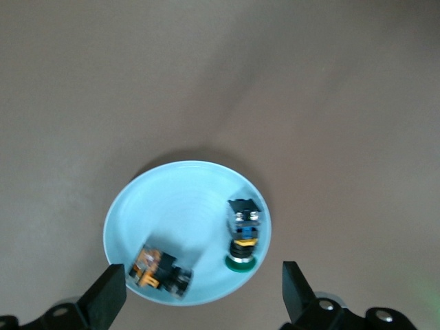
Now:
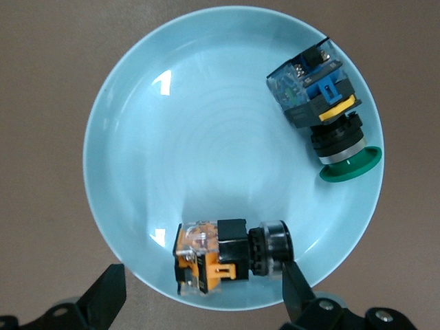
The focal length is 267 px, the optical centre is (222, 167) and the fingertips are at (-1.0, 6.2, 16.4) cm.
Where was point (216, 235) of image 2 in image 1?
[158, 262]
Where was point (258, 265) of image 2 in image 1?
[170, 287]
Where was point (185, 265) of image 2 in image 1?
[136, 270]
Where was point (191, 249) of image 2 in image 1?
[143, 264]
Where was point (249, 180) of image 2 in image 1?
[189, 240]
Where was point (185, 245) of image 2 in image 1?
[141, 260]
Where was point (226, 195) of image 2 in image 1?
[173, 240]
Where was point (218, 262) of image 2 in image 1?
[153, 277]
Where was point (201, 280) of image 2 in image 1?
[139, 280]
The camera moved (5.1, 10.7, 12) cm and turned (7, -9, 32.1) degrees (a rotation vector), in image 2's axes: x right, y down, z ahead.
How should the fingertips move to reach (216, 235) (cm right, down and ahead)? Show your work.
Same point in image 1: (158, 262)
Lens distortion: small
Without the rotation = (158, 262) rotated by (-7, 9, -32.1) degrees = (268, 307)
Parallax in y = 307 − 235 = 72 px
Pixels from centre = 307 − 167 = 140 px
Depth = (focal length × move down − pixels from centre × move ahead) ÷ parallax = (267 × 10.7 − 140 × 12) ÷ 72 = (2856.9 − 1680) ÷ 72 = 1176.9 ÷ 72 = 16.3 cm
Right of the camera = (x − centre x) × depth ÷ focal length = (216 − 222) × 16.3 ÷ 267 = -0.4 cm
Down from the camera = (y − centre y) × depth ÷ focal length = (235 − 167) × 16.3 ÷ 267 = 4.2 cm
Offset = (right, down, depth) − fingertips = (-0.4, 4.2, 16.3) − (-1.0, 6.2, 16.4) = (0.6, -2.0, -0.1) cm
If I closed now, would that point be between the fingertips? no
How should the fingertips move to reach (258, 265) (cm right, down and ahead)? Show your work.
Same point in image 1: (170, 287)
Lens distortion: small
Without the rotation = (170, 287) rotated by (-7, 9, -32.1) degrees = (294, 326)
Parallax in y = 326 − 265 = 61 px
Pixels from centre = 326 − 167 = 159 px
Depth = (focal length × move down − pixels from centre × move ahead) ÷ parallax = (267 × 10.7 − 159 × 12) ÷ 61 = (2856.9 − 1908) ÷ 61 = 948.9 ÷ 61 = 15.6 cm
Right of the camera = (x − centre x) × depth ÷ focal length = (258 − 222) × 15.6 ÷ 267 = 2.1 cm
Down from the camera = (y − centre y) × depth ÷ focal length = (265 − 167) × 15.6 ÷ 267 = 5.7 cm
Offset = (right, down, depth) − fingertips = (2.1, 5.7, 15.6) − (-1.0, 6.2, 16.4) = (3.1, -0.5, -0.8) cm
If I closed now, would that point be between the fingertips? maybe
